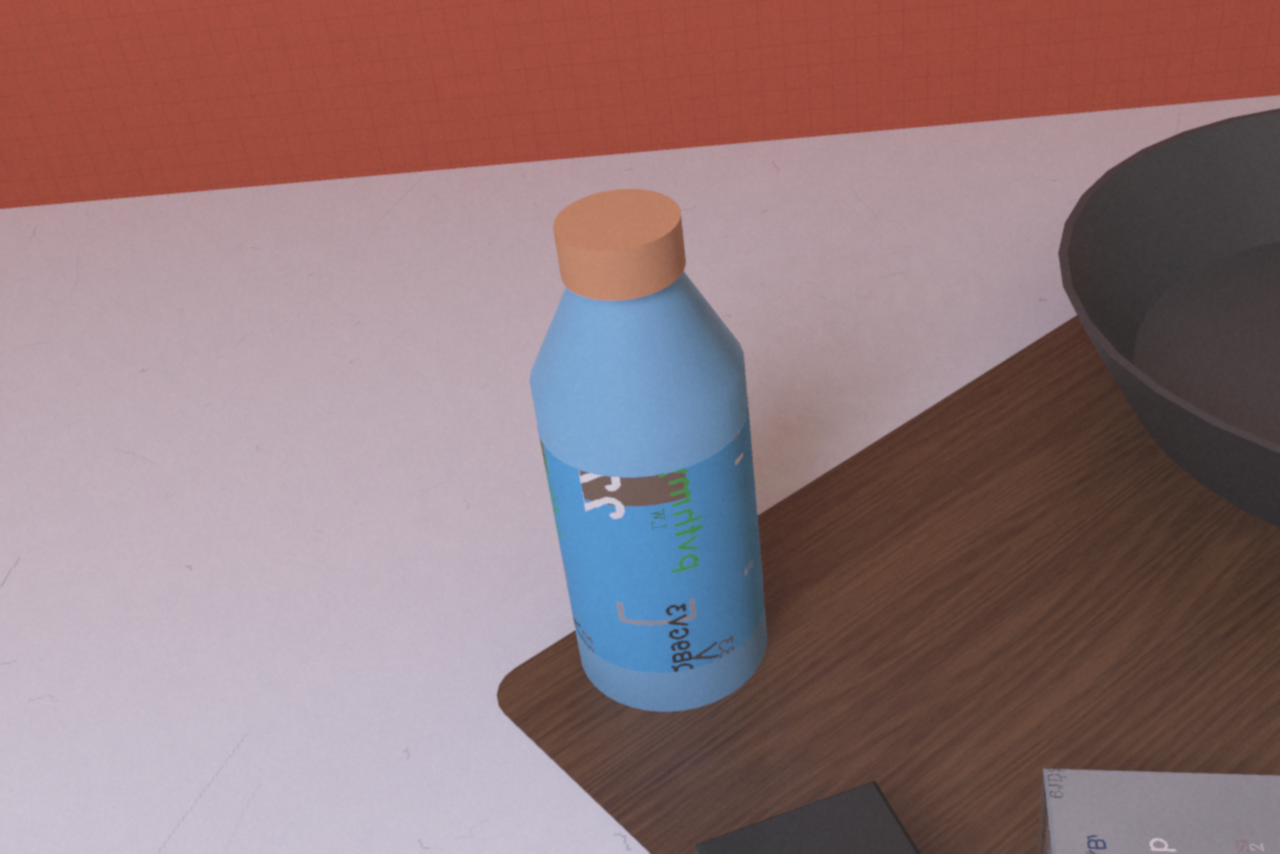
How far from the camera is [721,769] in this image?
1.252ft

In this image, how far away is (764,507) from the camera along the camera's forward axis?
0.467 metres

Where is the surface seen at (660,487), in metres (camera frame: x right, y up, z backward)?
(0.005, -0.015, -0.354)

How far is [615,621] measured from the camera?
1.261 feet

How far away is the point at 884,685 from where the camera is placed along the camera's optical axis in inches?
15.71

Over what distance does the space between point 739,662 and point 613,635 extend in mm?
37

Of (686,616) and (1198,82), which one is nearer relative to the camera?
(686,616)

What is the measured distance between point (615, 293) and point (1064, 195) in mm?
333

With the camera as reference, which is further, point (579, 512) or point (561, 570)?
point (561, 570)

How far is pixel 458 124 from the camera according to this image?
888 millimetres

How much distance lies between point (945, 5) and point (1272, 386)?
423 mm

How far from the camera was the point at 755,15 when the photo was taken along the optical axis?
84.3cm

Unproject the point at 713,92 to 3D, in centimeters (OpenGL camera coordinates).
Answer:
(4.4, 19.8, -87.1)

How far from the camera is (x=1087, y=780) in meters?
0.330

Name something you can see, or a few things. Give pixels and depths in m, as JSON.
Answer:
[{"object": "bottle", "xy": [649, 461], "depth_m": 0.350}]

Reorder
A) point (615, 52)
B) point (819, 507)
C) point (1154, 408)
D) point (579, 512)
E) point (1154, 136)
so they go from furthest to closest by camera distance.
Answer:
point (615, 52), point (1154, 136), point (819, 507), point (1154, 408), point (579, 512)

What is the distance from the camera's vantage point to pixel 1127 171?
527 millimetres

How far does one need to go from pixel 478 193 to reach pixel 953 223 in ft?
0.703
